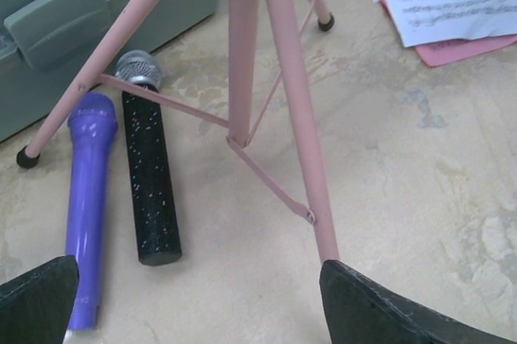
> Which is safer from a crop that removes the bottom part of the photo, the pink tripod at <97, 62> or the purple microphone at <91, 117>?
The pink tripod
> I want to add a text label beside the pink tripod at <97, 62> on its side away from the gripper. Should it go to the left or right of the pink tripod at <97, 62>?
Left
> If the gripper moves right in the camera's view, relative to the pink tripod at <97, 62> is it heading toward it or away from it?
Away from it
